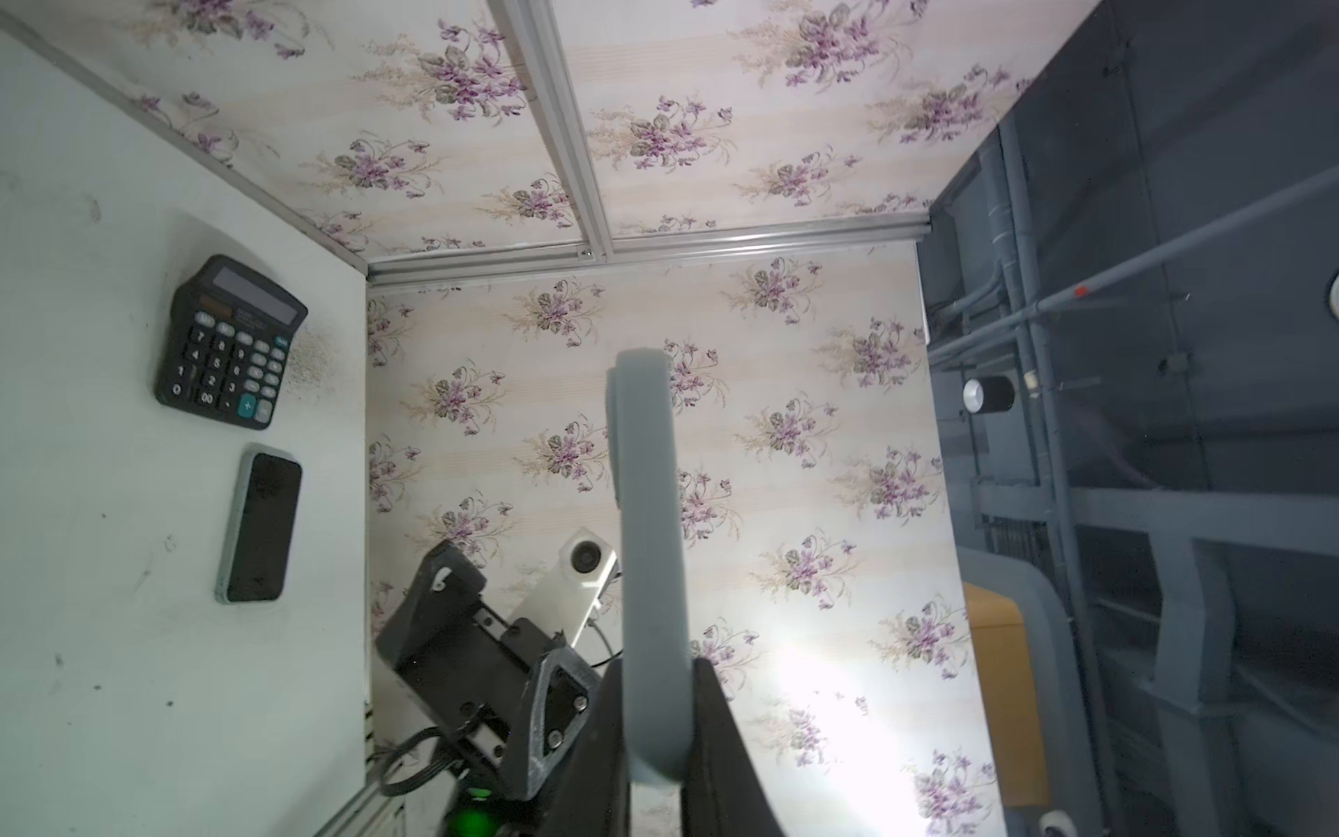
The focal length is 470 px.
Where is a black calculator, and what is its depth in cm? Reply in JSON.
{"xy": [230, 340], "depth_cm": 48.2}
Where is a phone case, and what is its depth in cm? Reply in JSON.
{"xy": [648, 543], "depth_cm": 8.0}
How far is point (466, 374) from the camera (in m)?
0.82
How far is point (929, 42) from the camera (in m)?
0.50
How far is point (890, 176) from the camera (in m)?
0.71
